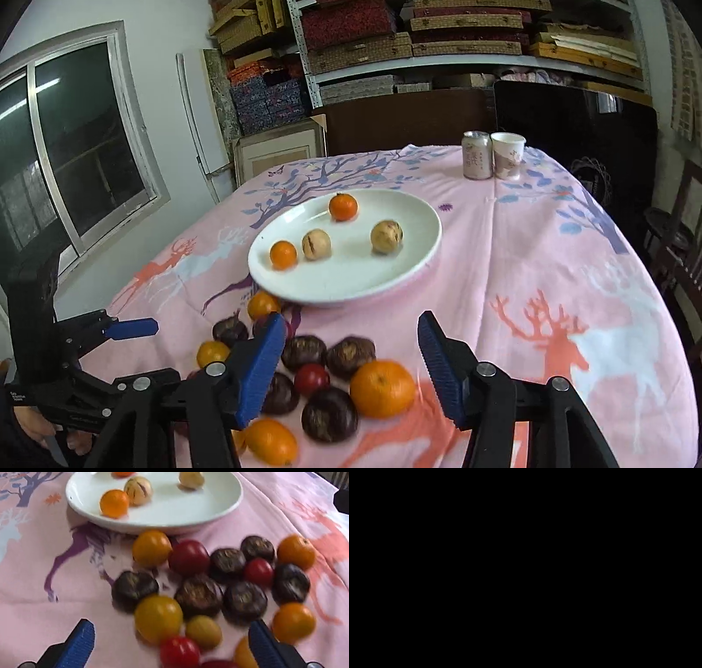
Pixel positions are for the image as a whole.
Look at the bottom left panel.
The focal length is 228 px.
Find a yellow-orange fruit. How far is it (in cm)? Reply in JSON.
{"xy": [158, 618], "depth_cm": 16.0}
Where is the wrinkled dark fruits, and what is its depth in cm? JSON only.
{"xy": [244, 602], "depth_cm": 18.4}
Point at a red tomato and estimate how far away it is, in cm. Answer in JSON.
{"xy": [179, 655], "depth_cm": 14.3}
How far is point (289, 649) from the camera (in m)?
0.08
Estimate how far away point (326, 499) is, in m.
0.37
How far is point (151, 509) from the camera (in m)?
0.30
